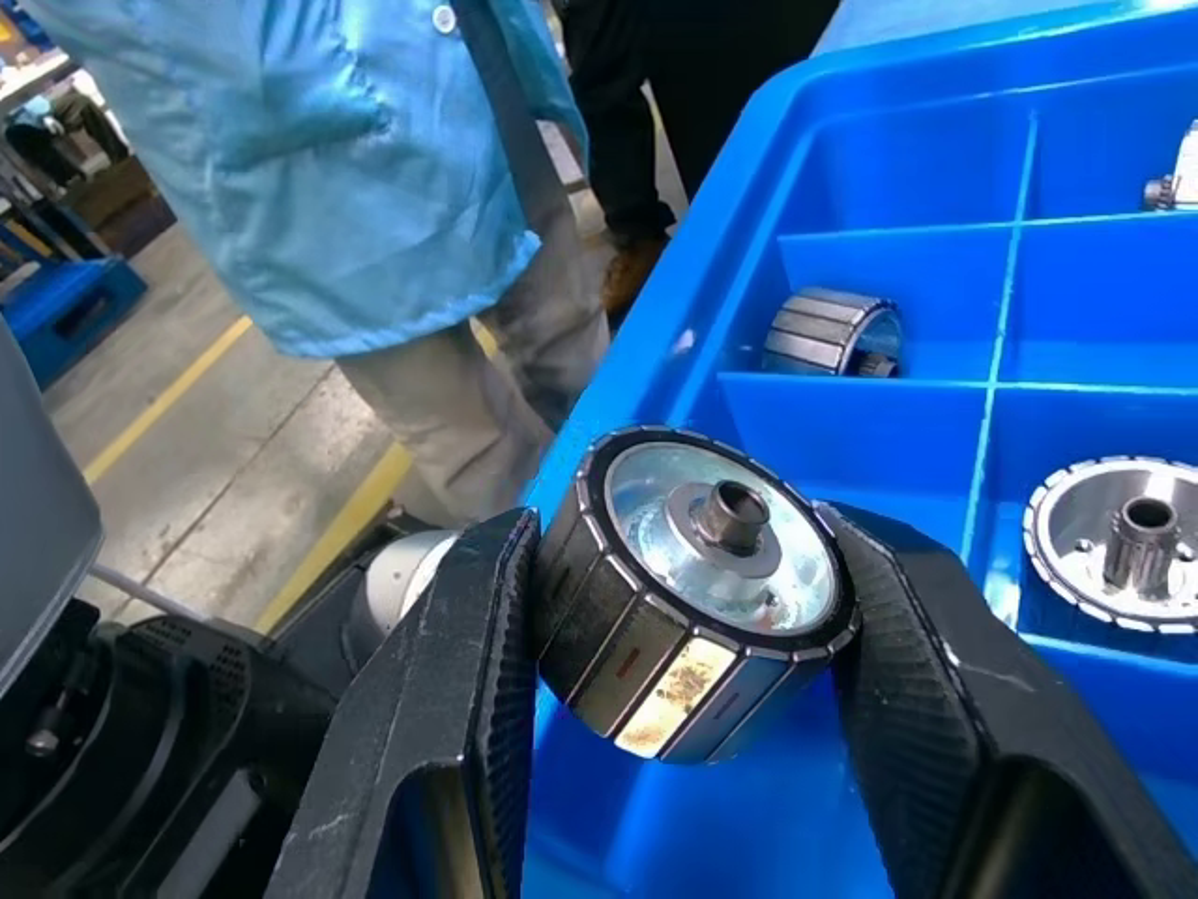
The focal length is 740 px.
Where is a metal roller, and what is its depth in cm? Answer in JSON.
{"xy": [697, 600], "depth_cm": 7.5}
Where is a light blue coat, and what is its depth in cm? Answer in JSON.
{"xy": [319, 139], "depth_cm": 55.5}
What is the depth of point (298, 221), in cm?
59.5
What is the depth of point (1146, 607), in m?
0.124
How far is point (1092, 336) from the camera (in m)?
0.166
